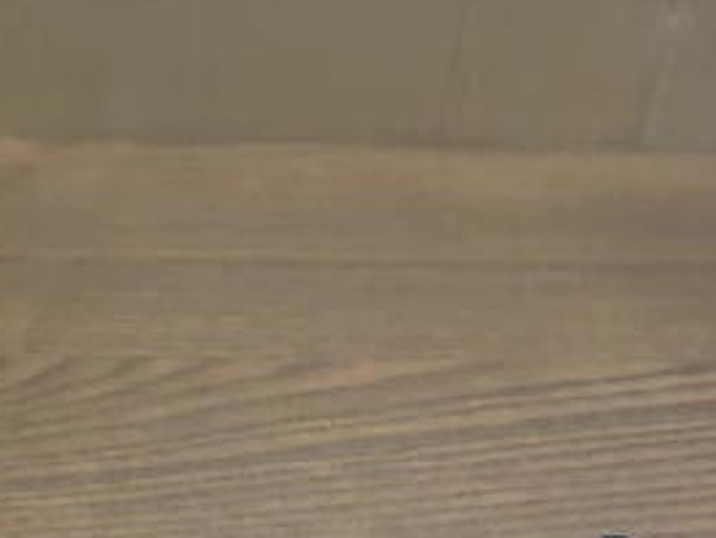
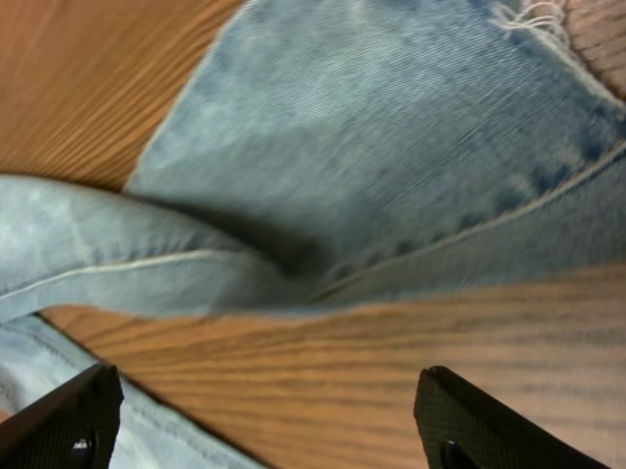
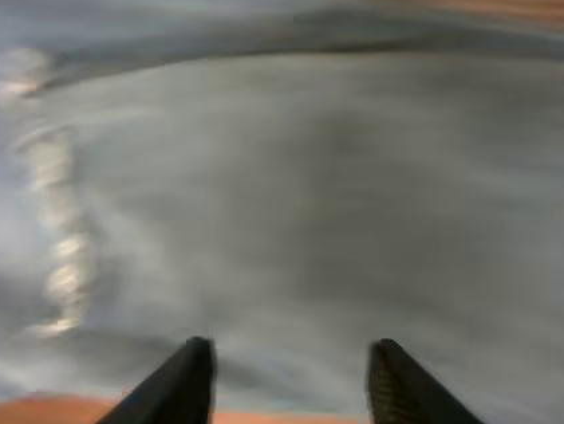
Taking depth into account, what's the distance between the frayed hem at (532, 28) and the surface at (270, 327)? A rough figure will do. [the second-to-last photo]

About 14 cm, straight-line.

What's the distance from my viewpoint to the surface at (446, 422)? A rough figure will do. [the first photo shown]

Estimated at 39 cm.

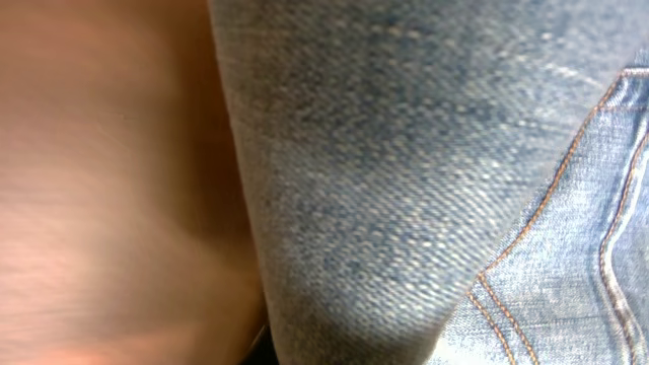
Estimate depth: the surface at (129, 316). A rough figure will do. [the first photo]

42 cm or so.

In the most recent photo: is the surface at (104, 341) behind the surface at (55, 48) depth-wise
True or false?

true

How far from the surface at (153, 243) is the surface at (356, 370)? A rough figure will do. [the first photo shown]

My estimate is 15 cm.

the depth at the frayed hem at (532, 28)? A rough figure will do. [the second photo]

About 10 cm from the camera.

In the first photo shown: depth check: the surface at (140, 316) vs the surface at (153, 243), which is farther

The surface at (153, 243) is the farther one.

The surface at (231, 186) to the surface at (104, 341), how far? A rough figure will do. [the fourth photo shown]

About 7 cm apart.

